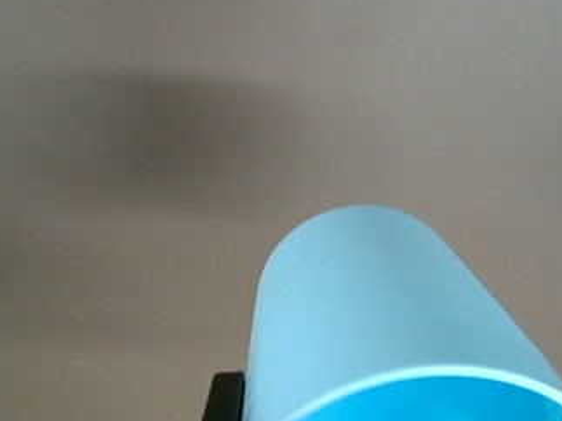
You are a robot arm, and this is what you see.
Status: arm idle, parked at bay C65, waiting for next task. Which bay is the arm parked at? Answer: Bay C65
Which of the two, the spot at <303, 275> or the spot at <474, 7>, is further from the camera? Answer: The spot at <474, 7>
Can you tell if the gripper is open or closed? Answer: No, too little of the gripper is in view to say whether it is open or closed.
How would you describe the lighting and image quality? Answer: The lighting is dim and the picture is soft and a little grainy.
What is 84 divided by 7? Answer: 12
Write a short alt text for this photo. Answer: Light-blue cup against a brownish-grey surface
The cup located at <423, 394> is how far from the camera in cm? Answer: 19.6 centimeters
